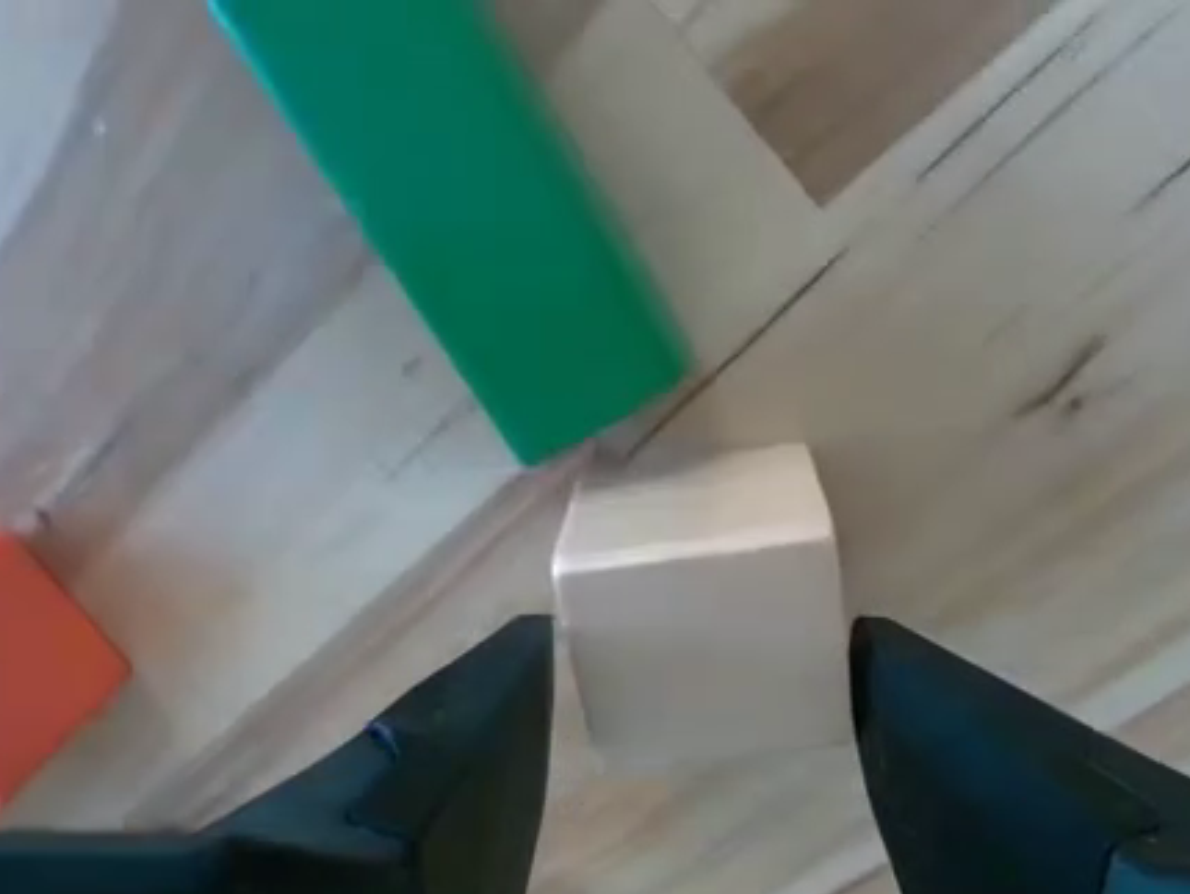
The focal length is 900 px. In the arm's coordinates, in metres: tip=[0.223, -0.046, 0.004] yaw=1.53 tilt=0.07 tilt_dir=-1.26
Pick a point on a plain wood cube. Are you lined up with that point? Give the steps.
Plain wood cube: at (698, 585)
Spot straight below the gripper: (716, 663)
Offset right in the picture ~ -0.003 m
Offset up in the picture ~ 0.014 m
Picture right, in the arm's axes = (cos(yaw), sin(yaw)) = (cos(1.53), sin(1.53)) = (0.041, 0.999)
Picture up, in the arm's axes = (-sin(yaw), cos(yaw)) = (-0.999, 0.041)
Move = offset right * picture right + offset up * picture up = -0.003 * (0.041, 0.999) + 0.014 * (-0.999, 0.041) = (-0.014, -0.002) m
Goal = tip + move = (0.223, -0.046) + (-0.014, -0.002) = (0.209, -0.048) m
Distance to move = sqrt((-0.014)**2 + (-0.002)**2) = 0.014 m
Lined up (within 0.02 m)? 0.014 < 0.02, so yes
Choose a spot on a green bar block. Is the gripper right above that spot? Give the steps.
Green bar block: at (397, 81)
Spot straight below the gripper: (716, 663)
Offset right in the picture ~ -0.035 m
Offset up in the picture ~ 0.065 m
Picture right, in the arm's axes = (cos(yaw), sin(yaw)) = (cos(1.53), sin(1.53)) = (0.041, 0.999)
Picture up, in the arm's axes = (-sin(yaw), cos(yaw)) = (-0.999, 0.041)
Move = offset right * picture right + offset up * picture up = -0.035 * (0.041, 0.999) + 0.065 * (-0.999, 0.041) = (-0.066, -0.032) m
Goal = tip + move = (0.223, -0.046) + (-0.066, -0.032) = (0.157, -0.078) m
Distance to move = sqrt((-0.066)**2 + (-0.032)**2) = 0.073 m
Lined up (within 0.02 m)? 0.073 >= 0.02, so no
